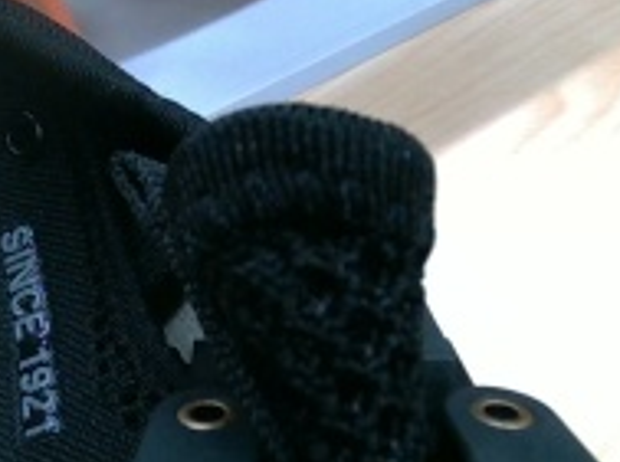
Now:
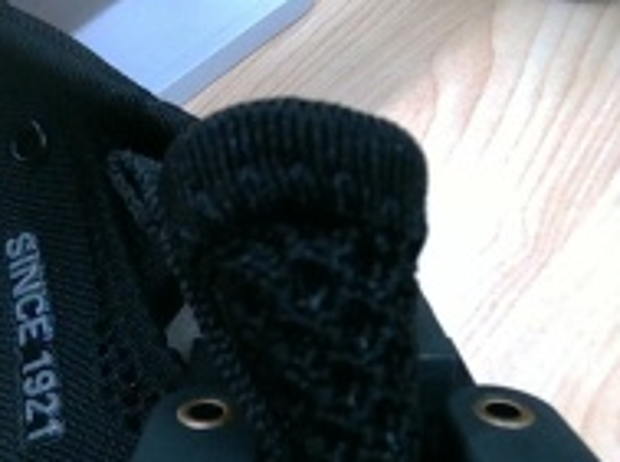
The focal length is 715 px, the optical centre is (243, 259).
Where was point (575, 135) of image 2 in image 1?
out of view
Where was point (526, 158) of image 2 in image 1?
out of view
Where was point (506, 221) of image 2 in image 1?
out of view
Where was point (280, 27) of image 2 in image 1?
out of view
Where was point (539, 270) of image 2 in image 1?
out of view
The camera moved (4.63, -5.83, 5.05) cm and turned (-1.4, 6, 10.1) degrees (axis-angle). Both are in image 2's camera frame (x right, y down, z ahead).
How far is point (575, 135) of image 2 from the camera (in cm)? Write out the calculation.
Same point in image 1: out of view, so can't triangulate
Depth ≈ 25.5 cm
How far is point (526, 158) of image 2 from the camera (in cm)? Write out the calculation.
Same point in image 1: out of view, so can't triangulate
Depth ≈ 25.2 cm
